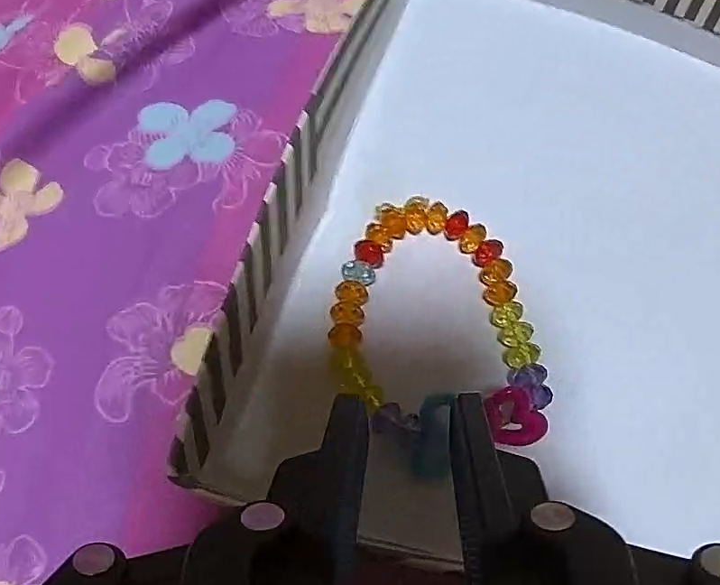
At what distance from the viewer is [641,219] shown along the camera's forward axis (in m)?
0.173

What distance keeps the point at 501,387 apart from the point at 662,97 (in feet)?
0.473

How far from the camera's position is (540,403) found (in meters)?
0.145

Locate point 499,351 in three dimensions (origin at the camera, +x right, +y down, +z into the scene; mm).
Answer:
(39, 17, 154)

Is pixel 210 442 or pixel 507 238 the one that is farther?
pixel 507 238

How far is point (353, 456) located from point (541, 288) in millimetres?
93

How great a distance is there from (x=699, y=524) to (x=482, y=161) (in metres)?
0.138

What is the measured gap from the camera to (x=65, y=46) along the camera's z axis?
0.631 ft

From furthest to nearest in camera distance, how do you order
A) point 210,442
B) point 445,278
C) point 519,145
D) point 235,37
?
1. point 235,37
2. point 519,145
3. point 445,278
4. point 210,442

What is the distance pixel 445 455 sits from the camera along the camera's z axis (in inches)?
5.59

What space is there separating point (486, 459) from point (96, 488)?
114 millimetres

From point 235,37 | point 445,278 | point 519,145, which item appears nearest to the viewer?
point 445,278

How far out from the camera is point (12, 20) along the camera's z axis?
8.84 inches

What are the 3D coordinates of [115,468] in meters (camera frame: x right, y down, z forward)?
(-0.071, 0.051, 0.145)

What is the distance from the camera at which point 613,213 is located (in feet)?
0.570

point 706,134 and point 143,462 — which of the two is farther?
point 706,134

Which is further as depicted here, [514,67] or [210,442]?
[514,67]

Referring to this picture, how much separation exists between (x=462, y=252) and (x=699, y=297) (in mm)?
84

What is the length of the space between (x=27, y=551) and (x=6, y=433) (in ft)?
0.123

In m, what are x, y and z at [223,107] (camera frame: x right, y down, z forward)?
(-0.052, -0.068, 0.194)

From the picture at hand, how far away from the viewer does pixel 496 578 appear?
0.071 m

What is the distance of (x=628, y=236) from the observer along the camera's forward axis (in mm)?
170

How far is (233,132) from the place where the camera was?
189 mm
